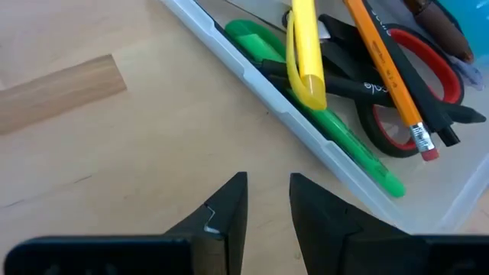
Depth estimate for the orange pencil located at (388, 70), please.
Options: 6.6 centimetres | 27.2 centimetres | 13.4 centimetres
-> 13.4 centimetres
What do the fingertips have to move, sideways, up/down and forward/back, to reach the yellow pen located at (303, 53)?
Options: right 1.8 centimetres; down 5.4 centimetres; forward 3.1 centimetres | right 1.8 centimetres; up 5.4 centimetres; forward 3.1 centimetres
-> right 1.8 centimetres; up 5.4 centimetres; forward 3.1 centimetres
Depth to the green pen located at (341, 134), please.
Options: 13.8 centimetres | 28.0 centimetres | 19.7 centimetres | 39.8 centimetres
-> 13.8 centimetres
How much should the claw move across and up or down to aim at the orange pencil located at (388, 70)?
Options: right 6.7 centimetres; up 4.5 centimetres | left 6.7 centimetres; down 4.5 centimetres | left 6.7 centimetres; up 4.5 centimetres | right 6.7 centimetres; down 4.5 centimetres
-> right 6.7 centimetres; up 4.5 centimetres
How far vertically does the green pen located at (341, 134) sit from the gripper's forward line, in the gripper's own frame?
-> Up 1.1 centimetres.
Please report the left/right offset of the green pen located at (341, 134) from the gripper.
Options: left 4.3 centimetres | right 4.3 centimetres
-> right 4.3 centimetres
